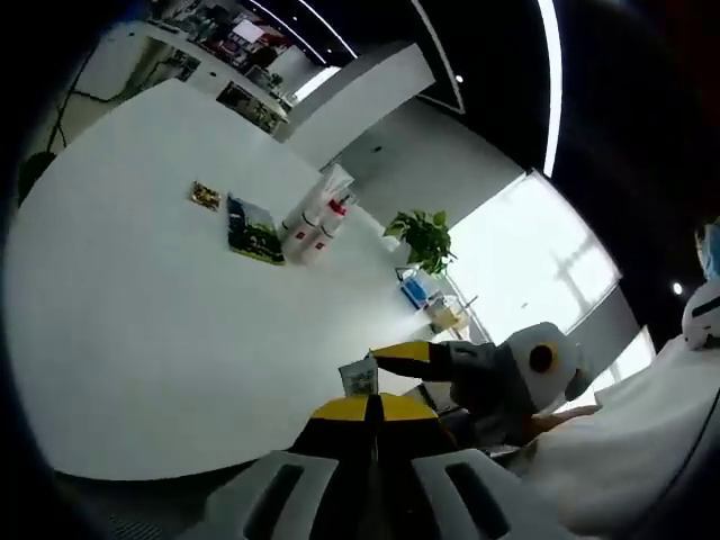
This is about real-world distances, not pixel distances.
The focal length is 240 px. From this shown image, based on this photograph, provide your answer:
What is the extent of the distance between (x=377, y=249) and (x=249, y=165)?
27.40 inches

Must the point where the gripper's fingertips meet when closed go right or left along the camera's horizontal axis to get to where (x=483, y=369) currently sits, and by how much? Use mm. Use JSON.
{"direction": "right", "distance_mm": 97}

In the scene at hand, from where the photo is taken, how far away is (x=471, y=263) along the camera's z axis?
2.36 m

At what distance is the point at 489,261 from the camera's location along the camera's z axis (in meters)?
2.27

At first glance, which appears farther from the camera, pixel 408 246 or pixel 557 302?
pixel 557 302

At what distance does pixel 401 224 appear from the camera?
122.1cm

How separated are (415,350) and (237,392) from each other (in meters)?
0.17

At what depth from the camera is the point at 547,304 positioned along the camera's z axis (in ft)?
6.27

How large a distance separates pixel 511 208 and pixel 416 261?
1872mm

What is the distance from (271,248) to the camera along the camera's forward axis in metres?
0.39

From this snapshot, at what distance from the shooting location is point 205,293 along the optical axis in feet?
0.74

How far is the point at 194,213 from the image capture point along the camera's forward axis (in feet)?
0.88

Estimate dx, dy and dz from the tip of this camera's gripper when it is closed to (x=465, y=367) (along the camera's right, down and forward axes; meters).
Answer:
(0.079, 0.016, 0.051)

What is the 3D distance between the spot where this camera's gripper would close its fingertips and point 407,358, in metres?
0.04

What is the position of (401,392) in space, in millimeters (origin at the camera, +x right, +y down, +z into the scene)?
(62, 216, 446)

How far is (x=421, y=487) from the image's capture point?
44 mm

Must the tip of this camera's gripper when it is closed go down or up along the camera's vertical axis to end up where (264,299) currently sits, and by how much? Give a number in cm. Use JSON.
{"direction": "up", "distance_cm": 3.0}

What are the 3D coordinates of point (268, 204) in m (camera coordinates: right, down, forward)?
(-0.230, -0.182, 0.479)

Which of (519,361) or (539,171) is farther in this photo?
(539,171)

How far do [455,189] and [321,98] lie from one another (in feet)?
6.18

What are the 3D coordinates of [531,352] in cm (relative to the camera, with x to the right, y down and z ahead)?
(12.7, 5.3, 15.1)

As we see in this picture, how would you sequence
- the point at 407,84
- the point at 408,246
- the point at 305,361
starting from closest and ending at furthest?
the point at 305,361, the point at 408,246, the point at 407,84

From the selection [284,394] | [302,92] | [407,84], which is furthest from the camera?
[302,92]

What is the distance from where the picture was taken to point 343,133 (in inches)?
93.76

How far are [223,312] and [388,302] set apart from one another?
55.8cm

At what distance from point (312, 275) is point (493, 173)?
2755 mm

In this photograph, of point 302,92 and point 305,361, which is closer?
point 305,361
